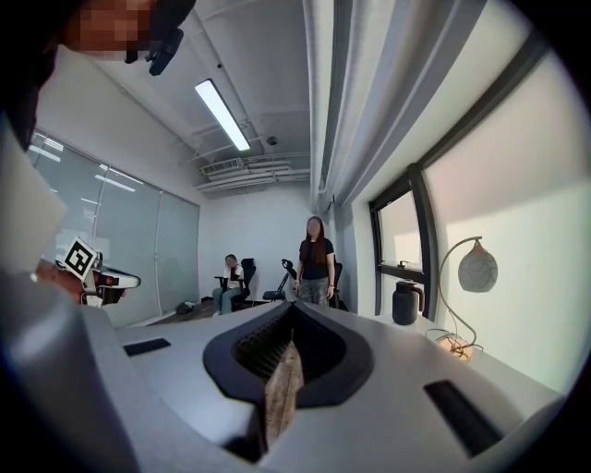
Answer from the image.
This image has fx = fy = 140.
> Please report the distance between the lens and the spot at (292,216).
295.9 centimetres
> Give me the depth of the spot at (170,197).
216.6 centimetres
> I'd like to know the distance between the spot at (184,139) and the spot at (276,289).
367.3 centimetres
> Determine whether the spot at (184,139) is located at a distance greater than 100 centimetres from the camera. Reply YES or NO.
YES
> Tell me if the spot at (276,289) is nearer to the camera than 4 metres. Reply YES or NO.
YES
